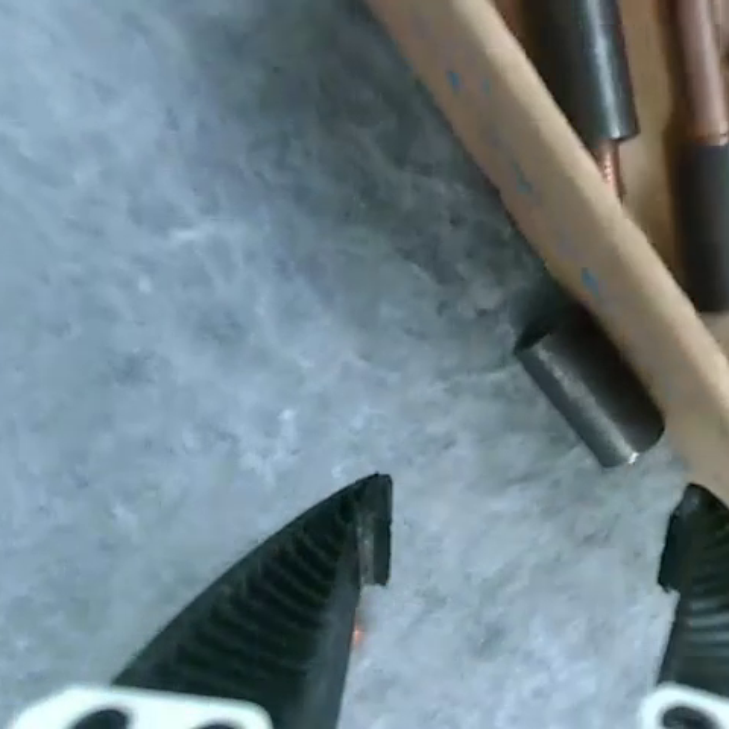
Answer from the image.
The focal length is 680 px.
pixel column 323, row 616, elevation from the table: 6.8 cm
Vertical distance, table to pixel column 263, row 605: 6.8 cm
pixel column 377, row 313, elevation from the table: 0.0 cm
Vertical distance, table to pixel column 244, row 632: 7.3 cm
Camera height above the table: 15.5 cm
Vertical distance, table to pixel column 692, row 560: 5.5 cm
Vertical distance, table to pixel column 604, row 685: 0.0 cm
